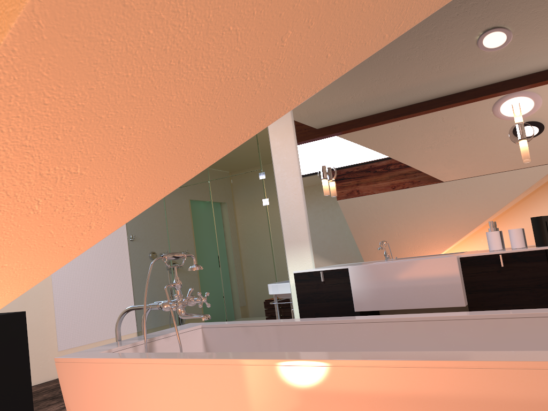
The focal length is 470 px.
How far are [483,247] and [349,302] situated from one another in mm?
873

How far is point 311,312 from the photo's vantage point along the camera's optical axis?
3.04 metres

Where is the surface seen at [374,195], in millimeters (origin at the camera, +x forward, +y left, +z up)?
(3204, -678, 195)

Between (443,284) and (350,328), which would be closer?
(350,328)

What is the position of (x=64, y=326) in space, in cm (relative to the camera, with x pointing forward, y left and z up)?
(495, 219, -107)

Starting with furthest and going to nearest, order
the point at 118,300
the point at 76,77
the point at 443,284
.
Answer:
the point at 118,300, the point at 443,284, the point at 76,77

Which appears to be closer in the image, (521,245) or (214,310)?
(521,245)

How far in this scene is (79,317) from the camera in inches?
201

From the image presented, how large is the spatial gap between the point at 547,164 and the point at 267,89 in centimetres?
247

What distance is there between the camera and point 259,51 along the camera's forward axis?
71 centimetres

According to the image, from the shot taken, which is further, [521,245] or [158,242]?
[158,242]

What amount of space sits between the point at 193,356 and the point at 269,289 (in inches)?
91.1

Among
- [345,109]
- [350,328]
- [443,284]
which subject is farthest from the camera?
[345,109]

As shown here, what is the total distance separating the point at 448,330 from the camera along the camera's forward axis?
1.77 metres

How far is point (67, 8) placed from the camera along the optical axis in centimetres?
49

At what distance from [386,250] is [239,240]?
2171 mm

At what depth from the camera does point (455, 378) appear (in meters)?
1.11

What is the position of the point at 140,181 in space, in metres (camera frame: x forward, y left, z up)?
(0.82, 0.23, 0.07)

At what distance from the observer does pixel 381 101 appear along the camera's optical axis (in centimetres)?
321

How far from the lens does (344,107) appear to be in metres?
3.34

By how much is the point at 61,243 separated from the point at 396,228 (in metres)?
2.57

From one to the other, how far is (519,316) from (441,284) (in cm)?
91

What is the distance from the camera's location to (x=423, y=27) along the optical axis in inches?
122
